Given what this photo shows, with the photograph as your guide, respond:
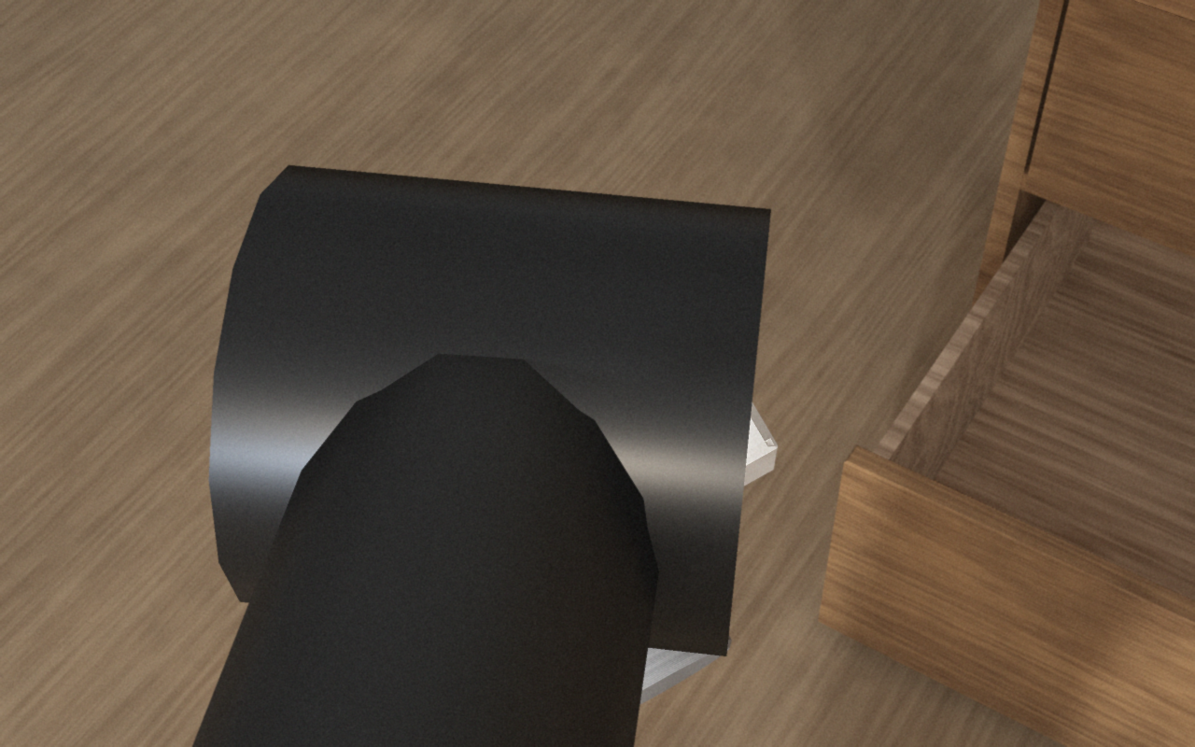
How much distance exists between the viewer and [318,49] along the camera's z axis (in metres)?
1.205

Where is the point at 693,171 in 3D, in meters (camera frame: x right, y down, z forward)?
(0.059, -0.124, 1.126)

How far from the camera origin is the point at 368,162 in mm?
1130

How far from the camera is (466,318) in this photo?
0.346 m

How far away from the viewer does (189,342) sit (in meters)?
1.029

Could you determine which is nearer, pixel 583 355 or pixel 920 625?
pixel 583 355

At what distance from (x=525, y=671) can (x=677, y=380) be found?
7.5cm

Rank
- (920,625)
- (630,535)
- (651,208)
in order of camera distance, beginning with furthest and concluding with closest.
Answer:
(920,625) → (651,208) → (630,535)

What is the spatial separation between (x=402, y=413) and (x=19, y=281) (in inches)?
31.09

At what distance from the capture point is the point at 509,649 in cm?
28.9

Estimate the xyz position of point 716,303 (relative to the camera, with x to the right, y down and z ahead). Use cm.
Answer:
(2.2, -1.3, 34.6)

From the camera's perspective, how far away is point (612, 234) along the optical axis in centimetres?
35.8

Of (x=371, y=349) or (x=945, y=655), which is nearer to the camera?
(x=371, y=349)

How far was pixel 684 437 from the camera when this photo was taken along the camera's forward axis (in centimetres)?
33.9

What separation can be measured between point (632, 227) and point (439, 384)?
0.053 meters

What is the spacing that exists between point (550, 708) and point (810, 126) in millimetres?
904

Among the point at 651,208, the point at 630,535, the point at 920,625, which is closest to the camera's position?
the point at 630,535

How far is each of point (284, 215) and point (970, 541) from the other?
490 millimetres

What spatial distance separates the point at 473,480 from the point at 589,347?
41 mm

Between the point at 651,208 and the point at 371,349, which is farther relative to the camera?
the point at 651,208

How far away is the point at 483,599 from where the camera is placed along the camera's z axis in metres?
0.294

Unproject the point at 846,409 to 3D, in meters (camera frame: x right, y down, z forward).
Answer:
(0.136, 0.020, 0.997)

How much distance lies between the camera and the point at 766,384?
1009mm
